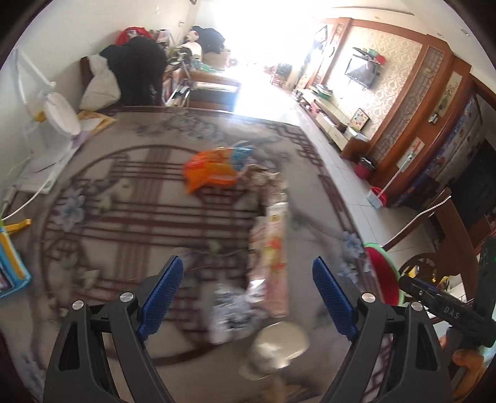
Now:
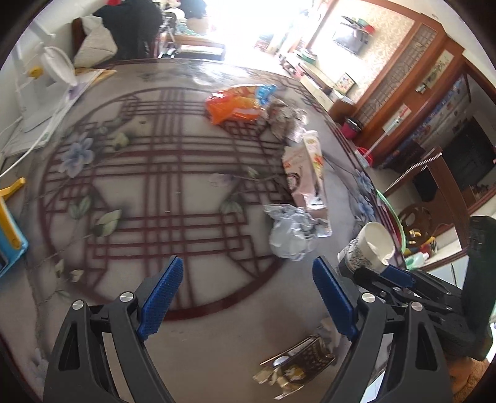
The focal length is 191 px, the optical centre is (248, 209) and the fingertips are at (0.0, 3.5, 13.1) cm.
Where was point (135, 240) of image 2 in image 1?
[106, 297]
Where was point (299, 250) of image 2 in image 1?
[223, 340]
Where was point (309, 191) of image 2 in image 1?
[262, 274]
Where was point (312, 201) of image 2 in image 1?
[254, 291]
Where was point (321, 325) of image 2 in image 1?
[261, 395]
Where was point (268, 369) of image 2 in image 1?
out of view
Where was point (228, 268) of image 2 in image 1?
[174, 335]
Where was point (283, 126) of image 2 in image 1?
[257, 194]
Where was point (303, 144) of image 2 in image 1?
[268, 220]
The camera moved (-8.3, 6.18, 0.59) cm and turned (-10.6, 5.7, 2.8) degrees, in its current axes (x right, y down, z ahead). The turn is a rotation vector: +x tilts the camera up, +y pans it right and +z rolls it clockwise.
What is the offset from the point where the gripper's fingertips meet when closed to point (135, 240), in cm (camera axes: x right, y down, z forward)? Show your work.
In image 1: (106, 297)
Lens distortion: too large to triangulate
Depth ≈ 17.9 cm
Right of the camera ≈ -12.3 cm
Down from the camera ≈ 3.4 cm
From the fingertips = (right, down, depth) - fingertips = (-12.3, 3.4, 17.9) - (0.0, 3.5, 13.1) = (-12.3, -0.1, 4.8) cm
Is that point where the fingertips would close? no
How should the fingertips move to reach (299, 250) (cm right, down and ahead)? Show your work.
In image 1: (223, 340)
Lens distortion: large, but it has little effect on this depth
Corrected for the turn = (223, 340) rotated by (10.6, -5.7, -2.8) degrees = (212, 296)
Parallax in x = 212 - 299 = -87 px
Pixels from centre = 212 - 248 = -36 px
Depth = (focal length × move right - pixels from centre × move ahead) / parallax = (191 × (-8.3) - (-36) × 0.59) / (-87) = (-1585.3 - (-21.24)) / (-87) = -1564.06 / (-87) = 18.0 cm
Right of the camera ≈ 5.1 cm
Down from the camera ≈ 4.1 cm
From the fingertips = (right, down, depth) - fingertips = (5.1, 4.1, 18.0) - (0.0, 3.5, 13.1) = (5.1, 0.6, 4.9) cm
Is that point where the fingertips would close? no
